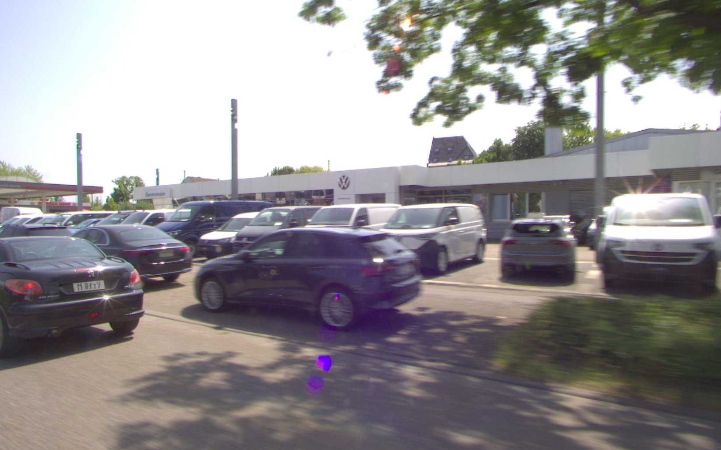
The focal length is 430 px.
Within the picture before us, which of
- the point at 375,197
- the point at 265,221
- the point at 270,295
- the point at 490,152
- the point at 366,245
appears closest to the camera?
the point at 366,245

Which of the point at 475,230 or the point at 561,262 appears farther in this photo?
the point at 475,230

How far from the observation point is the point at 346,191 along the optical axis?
2719 centimetres

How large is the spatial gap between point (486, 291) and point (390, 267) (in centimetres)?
392

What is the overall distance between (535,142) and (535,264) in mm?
60992

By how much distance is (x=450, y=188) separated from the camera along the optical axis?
27762 millimetres

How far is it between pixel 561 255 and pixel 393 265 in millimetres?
5739

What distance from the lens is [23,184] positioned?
5103 centimetres

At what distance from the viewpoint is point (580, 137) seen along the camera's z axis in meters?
8.46

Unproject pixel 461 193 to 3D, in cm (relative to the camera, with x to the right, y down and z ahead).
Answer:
(792, -236, 3372)

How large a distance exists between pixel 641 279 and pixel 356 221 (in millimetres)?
7766

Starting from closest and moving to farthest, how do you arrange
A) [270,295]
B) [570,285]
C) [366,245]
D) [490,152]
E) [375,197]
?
[366,245]
[270,295]
[570,285]
[375,197]
[490,152]

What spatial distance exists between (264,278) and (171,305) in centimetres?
265

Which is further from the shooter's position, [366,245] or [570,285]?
[570,285]

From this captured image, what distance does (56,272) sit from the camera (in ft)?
15.3

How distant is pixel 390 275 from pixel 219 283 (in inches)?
124

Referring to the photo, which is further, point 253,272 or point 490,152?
point 490,152

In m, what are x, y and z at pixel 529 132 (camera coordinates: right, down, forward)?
(26.32, -13.90, 67.31)

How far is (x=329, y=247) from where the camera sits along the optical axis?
252 inches

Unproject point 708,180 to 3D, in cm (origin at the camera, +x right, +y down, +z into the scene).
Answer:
(1297, -161, 1627)

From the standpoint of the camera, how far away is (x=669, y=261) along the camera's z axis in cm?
834

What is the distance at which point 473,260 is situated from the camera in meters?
13.9

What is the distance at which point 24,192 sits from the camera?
200ft
